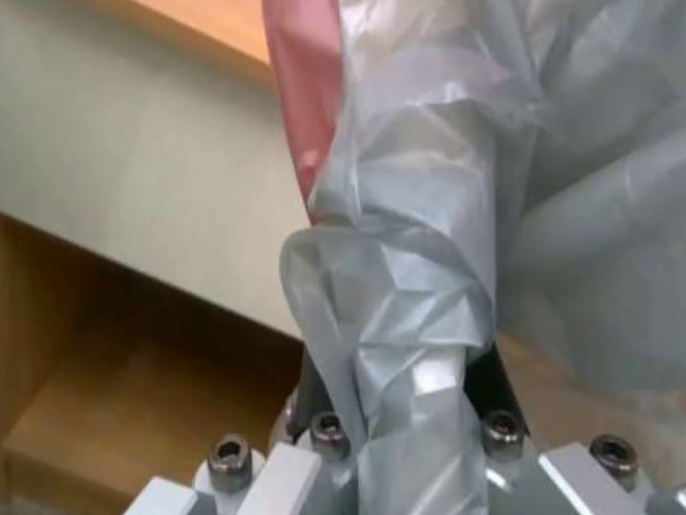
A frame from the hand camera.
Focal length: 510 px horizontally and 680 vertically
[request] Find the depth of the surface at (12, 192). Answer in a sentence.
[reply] The surface at (12, 192) sits about 0.408 m away.
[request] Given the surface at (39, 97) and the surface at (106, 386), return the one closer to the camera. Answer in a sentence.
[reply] The surface at (39, 97) is closest.
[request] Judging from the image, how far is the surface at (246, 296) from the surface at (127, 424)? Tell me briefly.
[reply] Approximately 0.263 m.
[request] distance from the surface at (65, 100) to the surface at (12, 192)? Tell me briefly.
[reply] approx 0.085 m
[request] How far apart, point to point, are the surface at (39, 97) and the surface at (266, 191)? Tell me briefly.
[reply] Close to 0.173 m.
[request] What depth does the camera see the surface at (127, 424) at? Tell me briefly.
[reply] Maybe 0.580 m.
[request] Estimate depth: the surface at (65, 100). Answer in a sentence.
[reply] The camera is 0.375 m from the surface at (65, 100).
